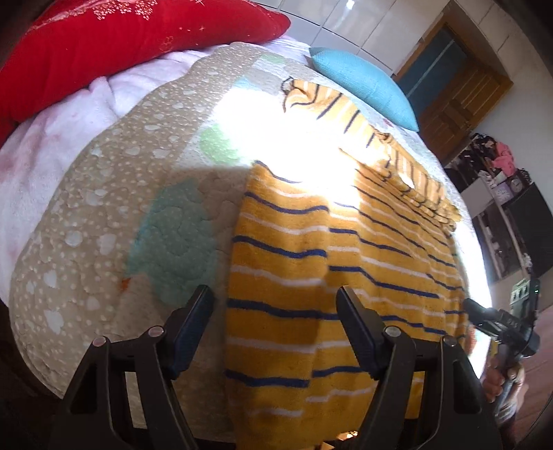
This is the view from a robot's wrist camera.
### How far off is pixel (238,128) from whoever took this picture?
0.220 metres

### From where this photo was taken, how far away is the blue pillow at (363,83)?
0.490 metres

### Which has the lower depth value, pixel (242,345) or pixel (284,186)?
Pixel (242,345)

